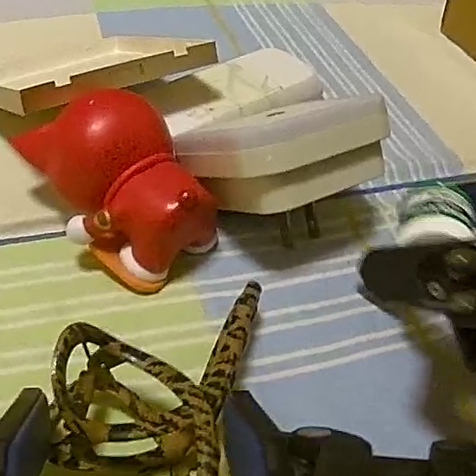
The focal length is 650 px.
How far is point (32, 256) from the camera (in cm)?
22.3
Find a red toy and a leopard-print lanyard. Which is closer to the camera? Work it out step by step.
Red toy: pixel (109, 151), depth ≈ 21.1 cm
Leopard-print lanyard: pixel (186, 429), depth ≈ 15.3 cm
Compare the depths: 15.3 < 21.1
Answer: leopard-print lanyard
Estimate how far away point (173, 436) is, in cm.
15.4
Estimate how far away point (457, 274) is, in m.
0.157
